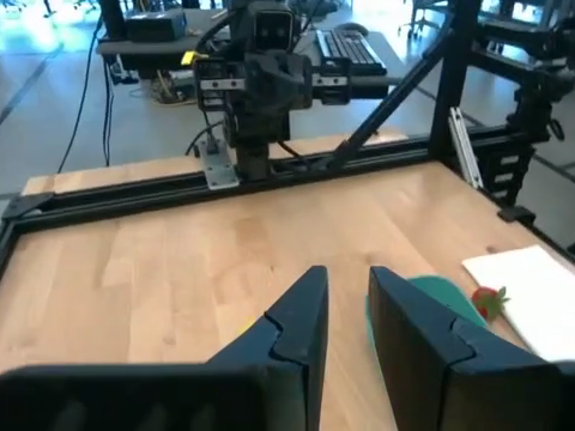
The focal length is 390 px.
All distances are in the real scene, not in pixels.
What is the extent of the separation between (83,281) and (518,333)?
521 millimetres

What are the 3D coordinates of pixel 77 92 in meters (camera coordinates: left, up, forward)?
(1.809, 1.062, 3.481)

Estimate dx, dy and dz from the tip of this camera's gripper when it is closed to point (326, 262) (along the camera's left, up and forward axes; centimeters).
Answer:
(-3.5, -4.3, 40.8)

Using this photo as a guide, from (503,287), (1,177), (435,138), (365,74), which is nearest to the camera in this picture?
(503,287)

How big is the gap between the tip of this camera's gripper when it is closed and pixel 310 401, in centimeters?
4.2

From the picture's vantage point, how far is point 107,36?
0.994 m

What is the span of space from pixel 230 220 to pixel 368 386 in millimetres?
322

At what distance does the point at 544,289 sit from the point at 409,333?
48.3 cm

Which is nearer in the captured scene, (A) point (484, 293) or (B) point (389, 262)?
(A) point (484, 293)

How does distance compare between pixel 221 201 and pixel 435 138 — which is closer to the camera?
pixel 221 201

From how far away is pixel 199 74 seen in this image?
16.52 inches

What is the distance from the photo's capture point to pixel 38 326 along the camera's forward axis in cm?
44.9

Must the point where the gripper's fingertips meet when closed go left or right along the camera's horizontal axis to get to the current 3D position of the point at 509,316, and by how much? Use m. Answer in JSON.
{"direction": "right", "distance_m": 0.235}

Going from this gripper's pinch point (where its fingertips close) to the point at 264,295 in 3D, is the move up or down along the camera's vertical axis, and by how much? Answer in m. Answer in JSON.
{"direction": "down", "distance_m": 0.077}

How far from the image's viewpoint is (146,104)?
3295 mm

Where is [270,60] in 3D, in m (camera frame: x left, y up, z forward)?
(0.018, 0.164, 0.412)

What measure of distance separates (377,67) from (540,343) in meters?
0.758

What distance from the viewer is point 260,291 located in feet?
1.575

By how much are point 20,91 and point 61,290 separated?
3863 millimetres

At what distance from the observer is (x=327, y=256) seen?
1.730ft

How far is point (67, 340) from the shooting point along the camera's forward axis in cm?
43.1

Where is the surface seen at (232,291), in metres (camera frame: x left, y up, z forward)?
(0.066, -0.093, 0.482)

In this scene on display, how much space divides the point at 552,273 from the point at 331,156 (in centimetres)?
38.1

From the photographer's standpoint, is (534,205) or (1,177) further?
(1,177)

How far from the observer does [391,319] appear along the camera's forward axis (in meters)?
0.083

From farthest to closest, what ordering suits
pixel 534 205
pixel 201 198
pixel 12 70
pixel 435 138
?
1. pixel 12 70
2. pixel 534 205
3. pixel 435 138
4. pixel 201 198

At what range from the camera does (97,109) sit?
3204 millimetres
